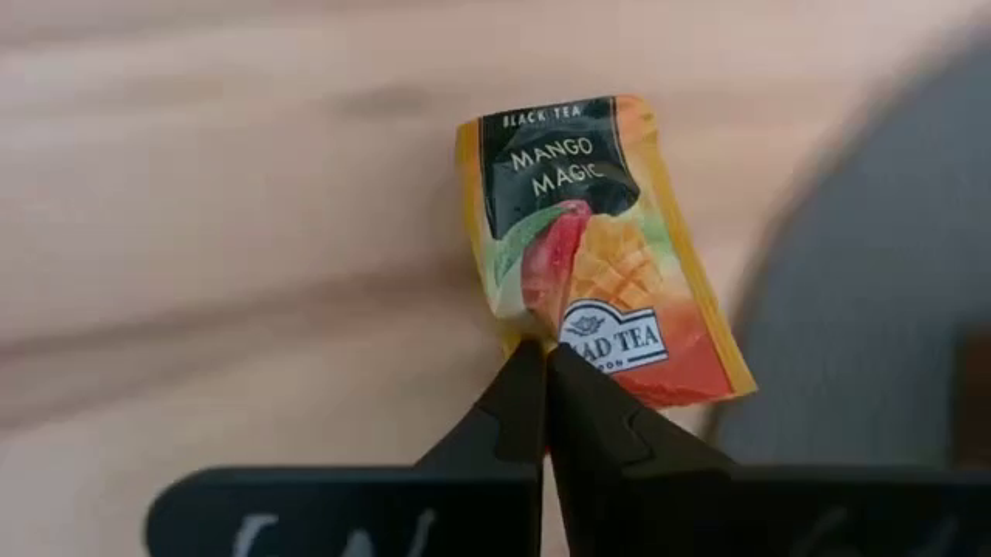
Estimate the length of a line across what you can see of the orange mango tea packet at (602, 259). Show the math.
Real span ≈ 4.4 cm
Edges: (489, 303), (686, 228)
Apparent span = sqrt((686 - 489)^2 + (303 - 228)^2) = 211 px
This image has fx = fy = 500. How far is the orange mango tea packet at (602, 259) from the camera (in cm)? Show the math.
Depth = focal length * real span / apparent span = 500 * 4.4 / 211 = 10.4 cm
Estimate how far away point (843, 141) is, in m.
0.125
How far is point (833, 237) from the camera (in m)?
0.122
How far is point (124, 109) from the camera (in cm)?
9.1
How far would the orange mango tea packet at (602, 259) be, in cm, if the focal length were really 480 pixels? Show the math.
Depth = focal length * real span / apparent span = 480 * 4.4 / 211 = 10.0 cm
